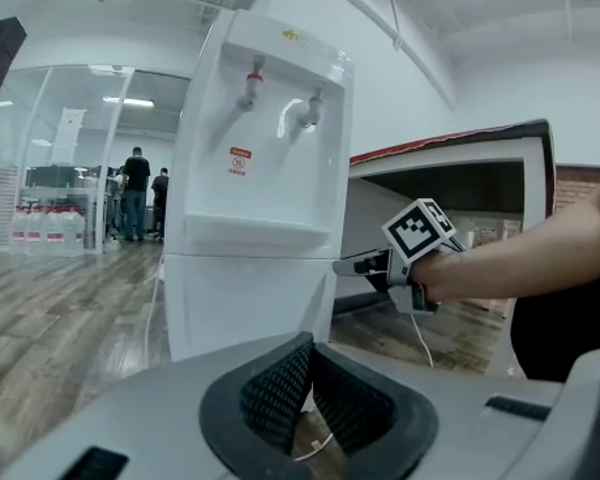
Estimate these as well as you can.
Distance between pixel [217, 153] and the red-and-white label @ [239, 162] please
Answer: 1.5 inches
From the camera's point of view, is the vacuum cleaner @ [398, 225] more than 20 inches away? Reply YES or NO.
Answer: not in this picture
